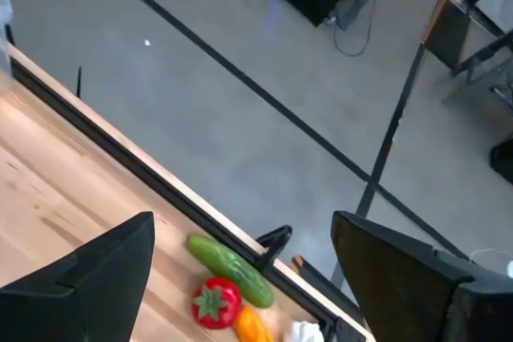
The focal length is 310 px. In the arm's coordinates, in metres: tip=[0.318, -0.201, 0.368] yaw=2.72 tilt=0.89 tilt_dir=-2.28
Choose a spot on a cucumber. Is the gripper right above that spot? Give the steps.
Cucumber: at (229, 271)
Spot straight below the gripper: (136, 303)
Gap right in the picture ≈ 0.126 m
Gap up in the picture ≈ 0.047 m
Picture right, in the arm's axes = (cos(yaw), sin(yaw)) = (cos(2.72), sin(2.72)) = (-0.912, 0.409)
Picture up, in the arm's axes = (-sin(yaw), cos(yaw)) = (-0.409, -0.912)
Move = gap right · picture right + gap up · picture up = 0.126 · (-0.912, 0.409) + 0.047 · (-0.409, -0.912) = (-0.134, 0.009) m
New position = tip + move = (0.318, -0.201) + (-0.134, 0.009) = (0.184, -0.192) m
Length of the move = √((-0.134)² + 0.009²) = 0.134 m
Lined up (within 0.02 m)? 0.134 ≥ 0.02, so no
